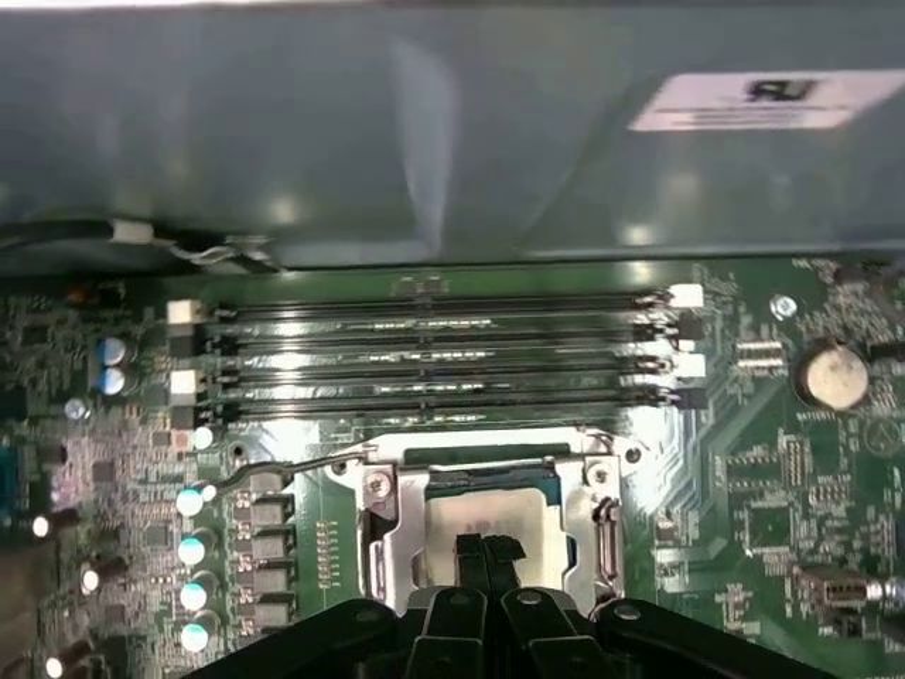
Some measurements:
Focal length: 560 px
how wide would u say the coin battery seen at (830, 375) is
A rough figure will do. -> Somewhere near 2cm.
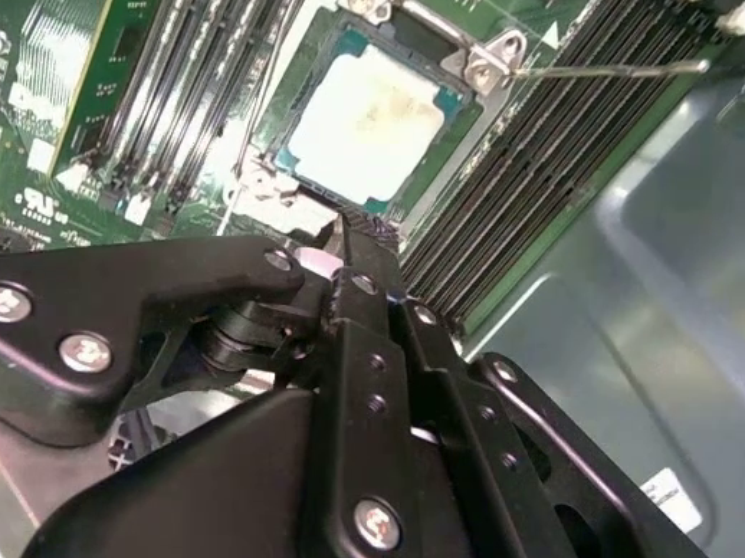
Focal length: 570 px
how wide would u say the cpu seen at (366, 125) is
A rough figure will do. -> Somewhere near 4cm.
